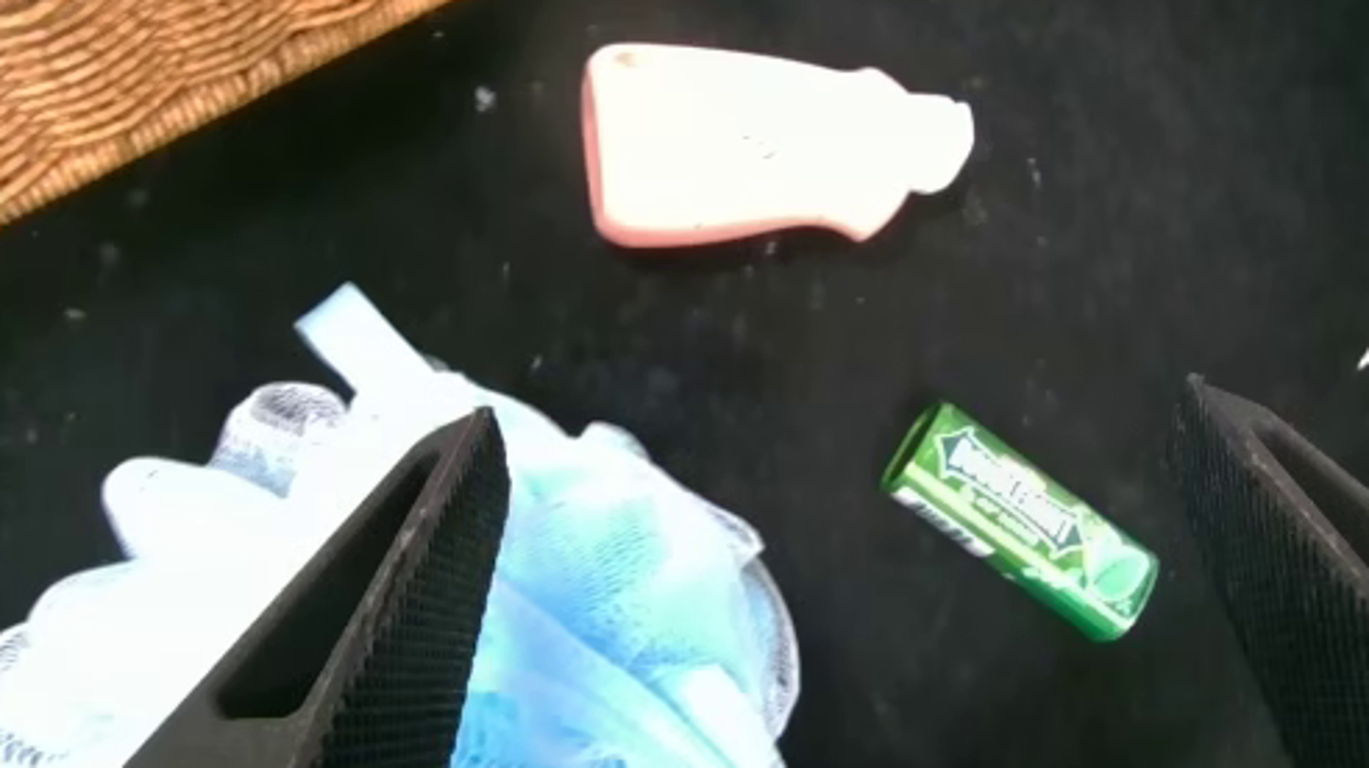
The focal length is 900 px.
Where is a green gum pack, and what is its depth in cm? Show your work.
Pixel: (964, 482)
Opposite edges: (907, 441), (1141, 606)
Apparent size = sqrt((1141 - 907)^2 + (606 - 441)^2) = 286 px
Real size ≈ 8.2 cm
Distance from the camera = focal length * real size / apparent size = 900 * 8.2 / 286 = 25.8 cm
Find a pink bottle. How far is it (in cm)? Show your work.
Pixel: (741, 143)
Opposite edges: (777, 59), (777, 226)
Apparent size = 226 - 59 = 167 px
Real size ≈ 4.6 cm
Distance from the camera = focal length * real size / apparent size = 900 * 4.6 / 167 = 24.8 cm
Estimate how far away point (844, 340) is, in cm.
26.6
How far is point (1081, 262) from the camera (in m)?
0.297
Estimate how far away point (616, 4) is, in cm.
26.9
